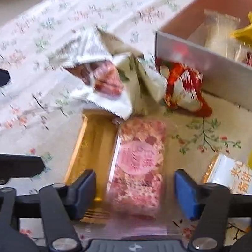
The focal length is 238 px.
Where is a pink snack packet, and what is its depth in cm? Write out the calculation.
Location: (139, 164)
Edge pixels: (115, 164), (162, 168)
Size in the image = √((162 − 115)² + (168 − 164)²) = 47 px
Actual size ≈ 3.0 cm
Distance = focal length × actual size ÷ size in the image = 238 × 3.0 ÷ 47 = 15.2 cm
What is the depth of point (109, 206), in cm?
14.2
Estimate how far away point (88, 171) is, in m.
0.12
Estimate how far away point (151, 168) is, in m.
0.15
